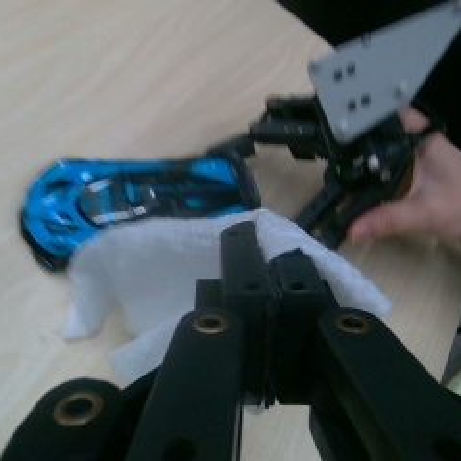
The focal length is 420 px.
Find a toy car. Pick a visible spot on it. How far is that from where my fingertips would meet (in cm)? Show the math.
Where the fingertips would meet: at (253, 254), depth: about 11.2 cm
Toy car: at (89, 194), depth: about 25.6 cm
Forward = object depth - fingertip depth = 25.6 - 11.2 = 14.4 cm
Right of the fingertips: about -8.7 cm
Down from the fingertips: about -2.8 cm
Distance = sqrt(forward^2 + right^2 + down^2) = sqrt(14.4^2 + (-8.7)^2 + (-2.8)^2) = 17.1 cm
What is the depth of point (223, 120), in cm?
35.5
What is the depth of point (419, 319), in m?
0.330
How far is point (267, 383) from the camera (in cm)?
8.3
